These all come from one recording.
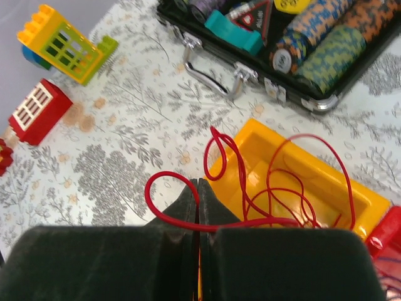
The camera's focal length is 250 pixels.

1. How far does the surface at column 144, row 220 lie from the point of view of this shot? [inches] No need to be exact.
12 in, roughly.
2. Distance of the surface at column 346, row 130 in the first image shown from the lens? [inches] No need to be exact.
Roughly 10 in from the viewpoint.
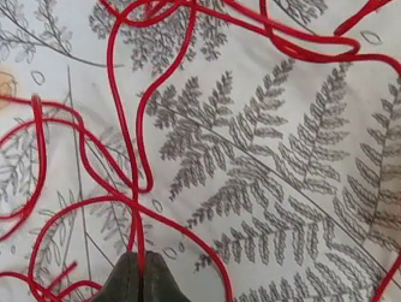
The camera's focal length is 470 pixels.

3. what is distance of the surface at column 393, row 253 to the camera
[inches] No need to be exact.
Roughly 6 in.
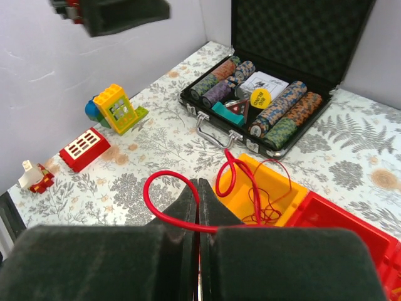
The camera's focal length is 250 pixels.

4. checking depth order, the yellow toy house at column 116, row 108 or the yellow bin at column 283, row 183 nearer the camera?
The yellow bin is closer to the camera.
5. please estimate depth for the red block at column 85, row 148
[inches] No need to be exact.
I'd estimate 22 in.
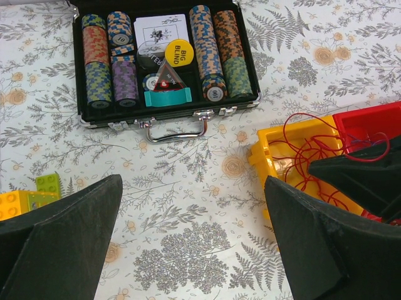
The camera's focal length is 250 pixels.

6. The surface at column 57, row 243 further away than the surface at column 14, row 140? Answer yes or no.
no
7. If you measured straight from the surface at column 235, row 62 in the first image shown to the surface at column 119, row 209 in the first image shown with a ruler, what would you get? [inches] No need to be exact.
Estimated: 9 in.
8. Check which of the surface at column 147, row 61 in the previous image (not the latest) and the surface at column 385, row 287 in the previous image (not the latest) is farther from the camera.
The surface at column 147, row 61 in the previous image (not the latest) is further.
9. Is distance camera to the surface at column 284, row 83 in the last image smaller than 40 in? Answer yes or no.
yes
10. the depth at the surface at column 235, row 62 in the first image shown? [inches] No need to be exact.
About 12 in.
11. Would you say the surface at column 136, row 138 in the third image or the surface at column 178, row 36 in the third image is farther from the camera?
That would be the surface at column 178, row 36 in the third image.
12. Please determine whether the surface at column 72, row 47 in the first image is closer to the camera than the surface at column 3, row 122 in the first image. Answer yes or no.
yes
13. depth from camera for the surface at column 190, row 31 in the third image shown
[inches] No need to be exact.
The surface at column 190, row 31 in the third image shown sits about 30 in away.
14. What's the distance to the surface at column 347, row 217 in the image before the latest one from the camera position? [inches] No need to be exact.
Estimated at 13 in.
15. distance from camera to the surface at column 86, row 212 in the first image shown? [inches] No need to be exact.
Maybe 13 in.
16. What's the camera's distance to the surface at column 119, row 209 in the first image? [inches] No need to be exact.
Roughly 13 in.
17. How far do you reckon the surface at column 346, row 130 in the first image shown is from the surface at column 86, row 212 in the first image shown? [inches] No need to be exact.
About 13 in.
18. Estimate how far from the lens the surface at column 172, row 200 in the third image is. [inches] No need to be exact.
I'd say 19 in.
